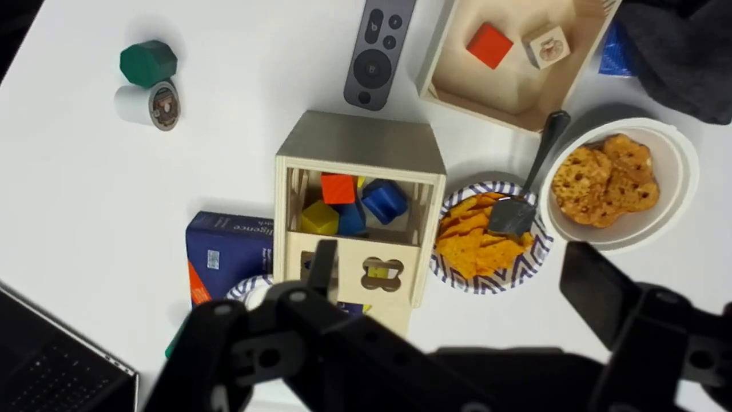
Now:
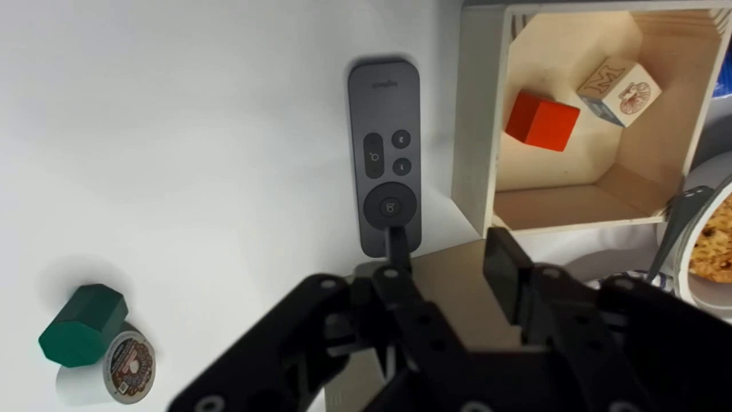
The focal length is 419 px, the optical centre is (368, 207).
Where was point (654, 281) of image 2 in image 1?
[528, 197]
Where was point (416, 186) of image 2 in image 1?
[394, 61]
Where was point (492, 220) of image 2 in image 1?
[426, 90]
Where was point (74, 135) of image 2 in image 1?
out of view
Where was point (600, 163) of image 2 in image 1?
[523, 101]
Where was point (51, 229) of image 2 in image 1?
out of view
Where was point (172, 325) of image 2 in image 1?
[199, 97]
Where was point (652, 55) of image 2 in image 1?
[575, 28]
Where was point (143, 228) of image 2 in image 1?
[209, 15]
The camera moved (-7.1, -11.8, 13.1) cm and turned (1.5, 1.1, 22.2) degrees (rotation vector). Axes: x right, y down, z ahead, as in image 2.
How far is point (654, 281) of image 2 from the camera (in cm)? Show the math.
In image 1: (528, 197)
Lens distortion: small
With the camera's turn undone = (528, 197) rotated by (-1.5, -1.1, -22.2) degrees = (505, 150)
Shift in x = 505 − 654 = -149 px
Pixels from centre = 505 − 368 = 137 px
Depth = (focal length × move right − pixels from centre × move ahead) / shift = (419 × (-7.1) − 137 × 13.1) / (-149) = (-2974.9 − 1794.7) / (-149) = -4769.6 / (-149) = 32.0 cm
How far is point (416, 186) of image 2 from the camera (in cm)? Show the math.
In image 1: (394, 61)
Lens distortion: small
With the camera's turn undone = (394, 61) rotated by (-1.5, -1.1, -22.2) degrees = (331, 75)
Shift in y = 75 − 186 = -111 px
Pixels from centre = 75 − 207 = -132 px
Depth = (focal length × move down − pixels from centre × move ahead) / shift = (419 × (-11.8) − (-132) × 13.1) / (-111) = (-4944.2 − (-1729.2)) / (-111) = -3215 / (-111) = 29.0 cm
